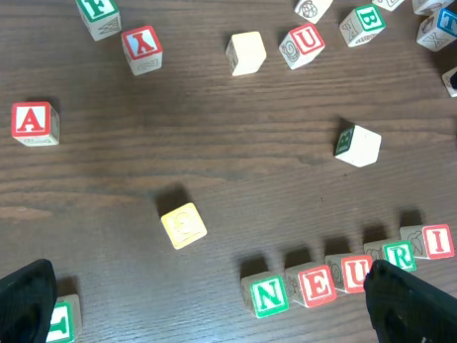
Looking at this photo, which side of the yellow-faced cube @ (184, 227) holds the pale cube @ (360, 141), left or right?
1. left
2. right
=> 2
Turn the image a quarter turn counterclockwise. Which of the pale cube @ (360, 141) or the yellow-faced cube @ (184, 227) would then be further left?
1. the yellow-faced cube
2. the pale cube
=> 2
If I stand where the camera is, which way do I move my hand to go from the yellow-faced cube @ (184, 227) to the pale cube @ (360, 141), right or left?
1. left
2. right
=> 2
